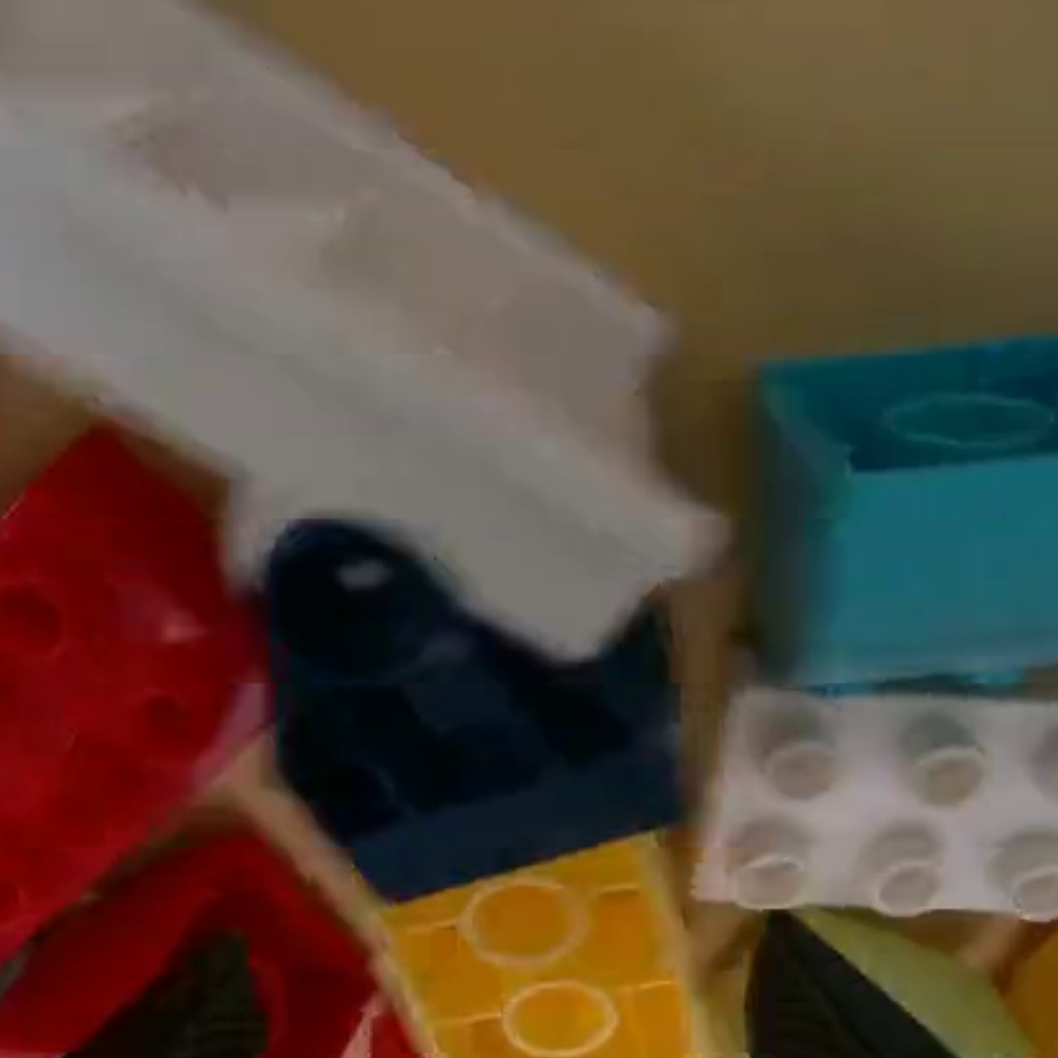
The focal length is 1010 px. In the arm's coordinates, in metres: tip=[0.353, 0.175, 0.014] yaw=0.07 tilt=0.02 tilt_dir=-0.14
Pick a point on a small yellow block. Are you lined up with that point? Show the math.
Small yellow block: at (537, 977)
Where the gripper would land: (499, 886)
Offset right in the image ≈ 0.004 m
Offset up in the image ≈ -0.014 m
Image right, in the arm's axes = (cos(yaw), sin(yaw)) = (cos(0.07), sin(0.07)) = (0.998, 0.070)
Image up, in the arm's axes = (-sin(yaw), cos(yaw)) = (-0.070, 0.998)
Move = offset right · image right + offset up · image up = 0.004 · (0.998, 0.070) + (-0.014) · (-0.070, 0.998) = (0.005, -0.014) m
Target = tip + move = (0.353, 0.175) + (0.005, -0.014) = (0.358, 0.161) m
Distance to move = √(0.005² + (-0.014)²) = 0.015 m
Lined up (within 0.02 m)? 0.015 < 0.02, so yes
